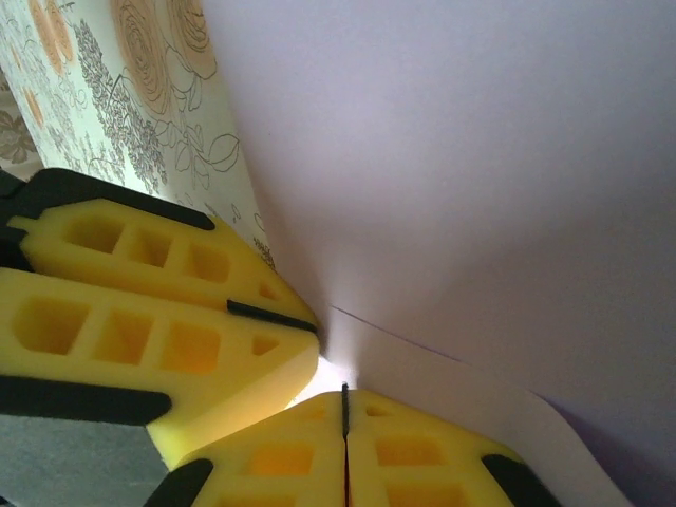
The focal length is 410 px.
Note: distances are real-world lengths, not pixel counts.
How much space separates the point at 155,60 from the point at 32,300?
3.03 inches

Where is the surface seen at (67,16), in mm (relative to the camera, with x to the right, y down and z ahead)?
(-114, -98, 169)

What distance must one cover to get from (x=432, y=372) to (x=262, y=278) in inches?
1.80

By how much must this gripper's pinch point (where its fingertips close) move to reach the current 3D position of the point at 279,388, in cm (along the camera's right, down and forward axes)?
(-1.4, -0.7, -0.7)

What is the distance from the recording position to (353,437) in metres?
0.07

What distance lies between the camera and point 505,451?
2.52 inches

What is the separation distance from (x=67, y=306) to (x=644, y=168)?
0.09m

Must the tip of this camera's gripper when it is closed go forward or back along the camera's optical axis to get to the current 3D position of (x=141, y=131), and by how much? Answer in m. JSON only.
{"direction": "forward", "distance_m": 0.056}

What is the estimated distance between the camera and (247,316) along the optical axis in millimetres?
87

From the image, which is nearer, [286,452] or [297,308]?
[286,452]

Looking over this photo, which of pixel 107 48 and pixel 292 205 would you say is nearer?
pixel 292 205

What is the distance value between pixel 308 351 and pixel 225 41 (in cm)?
6.7

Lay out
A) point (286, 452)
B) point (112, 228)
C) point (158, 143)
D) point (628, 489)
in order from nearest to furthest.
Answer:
1. point (628, 489)
2. point (286, 452)
3. point (112, 228)
4. point (158, 143)

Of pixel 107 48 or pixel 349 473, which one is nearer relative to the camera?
pixel 349 473

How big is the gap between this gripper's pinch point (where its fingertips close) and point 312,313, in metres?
0.02

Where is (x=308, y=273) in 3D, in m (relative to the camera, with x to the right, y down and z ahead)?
(-0.007, 0.004, 0.093)

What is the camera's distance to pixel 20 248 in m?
0.08

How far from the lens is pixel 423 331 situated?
0.07 metres

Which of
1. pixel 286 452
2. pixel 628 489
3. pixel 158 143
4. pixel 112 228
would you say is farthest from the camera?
pixel 158 143

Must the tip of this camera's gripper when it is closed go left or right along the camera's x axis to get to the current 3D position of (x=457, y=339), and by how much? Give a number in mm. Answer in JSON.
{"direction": "right", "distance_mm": 17}

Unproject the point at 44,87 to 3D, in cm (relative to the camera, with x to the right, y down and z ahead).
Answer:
(-20.5, -11.5, 28.1)

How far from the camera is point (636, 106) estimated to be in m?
0.04

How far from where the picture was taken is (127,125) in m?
0.16

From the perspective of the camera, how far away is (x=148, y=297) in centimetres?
7.9

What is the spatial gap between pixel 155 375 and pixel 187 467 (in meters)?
0.02

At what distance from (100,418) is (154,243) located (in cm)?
4.3

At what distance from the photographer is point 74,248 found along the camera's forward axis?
0.08 metres
